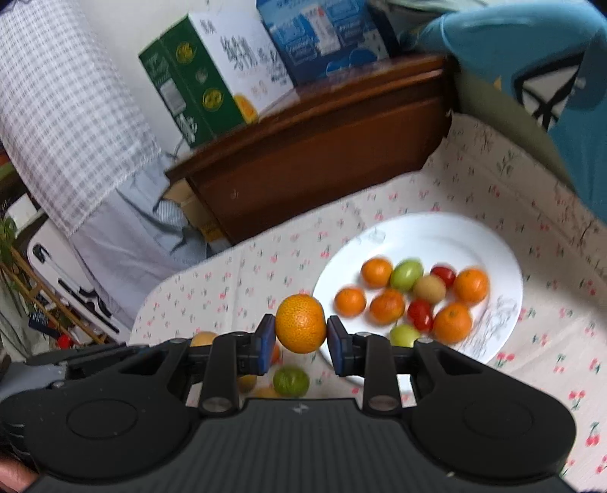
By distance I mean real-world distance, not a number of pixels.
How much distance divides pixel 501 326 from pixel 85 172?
777 mm

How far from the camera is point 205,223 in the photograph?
0.669m

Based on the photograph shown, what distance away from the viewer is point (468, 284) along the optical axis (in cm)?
20.0

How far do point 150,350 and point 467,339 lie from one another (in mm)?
212

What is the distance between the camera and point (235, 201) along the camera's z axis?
0.476 m

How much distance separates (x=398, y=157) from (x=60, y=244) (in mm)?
931

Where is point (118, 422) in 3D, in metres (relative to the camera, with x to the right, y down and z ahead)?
(-0.038, 0.035, 0.043)

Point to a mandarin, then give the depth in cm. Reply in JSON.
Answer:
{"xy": [300, 323], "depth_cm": 13.5}

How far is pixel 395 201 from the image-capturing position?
0.369 metres

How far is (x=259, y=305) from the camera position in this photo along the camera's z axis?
13.22 inches

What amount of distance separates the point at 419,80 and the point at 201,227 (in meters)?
0.580

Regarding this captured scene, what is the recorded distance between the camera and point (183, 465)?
0.036m

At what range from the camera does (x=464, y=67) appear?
0.844 feet

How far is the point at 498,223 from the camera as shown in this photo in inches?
10.01

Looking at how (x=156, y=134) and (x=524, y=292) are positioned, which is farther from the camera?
(x=156, y=134)

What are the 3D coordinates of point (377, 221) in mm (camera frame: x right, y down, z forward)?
(101, -44, 357)

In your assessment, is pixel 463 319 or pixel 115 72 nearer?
pixel 463 319

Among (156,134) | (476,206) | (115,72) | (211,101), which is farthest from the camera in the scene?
(156,134)
